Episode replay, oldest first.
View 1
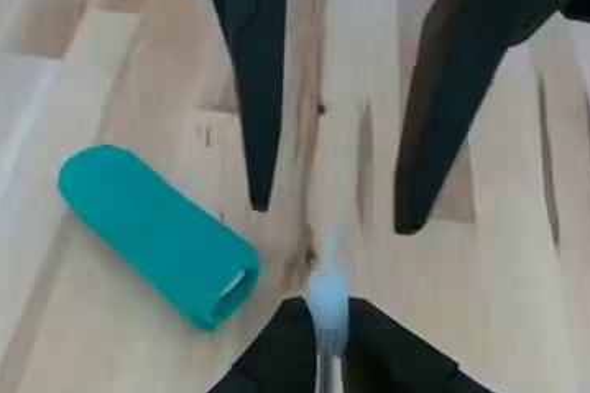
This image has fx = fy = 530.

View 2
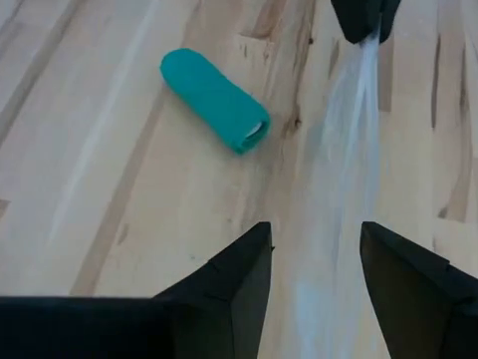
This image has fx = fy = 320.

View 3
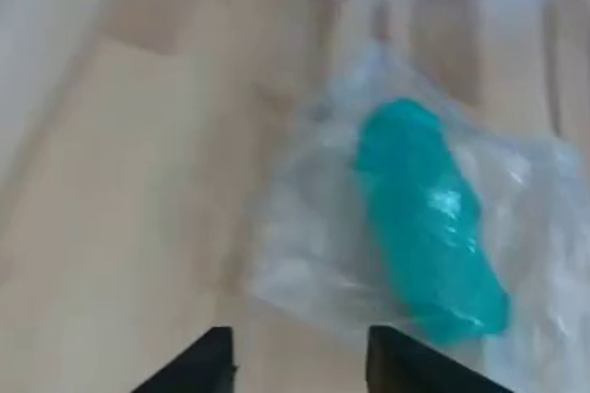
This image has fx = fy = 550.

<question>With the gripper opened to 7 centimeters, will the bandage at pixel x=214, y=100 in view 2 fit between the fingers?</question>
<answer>Yes</answer>
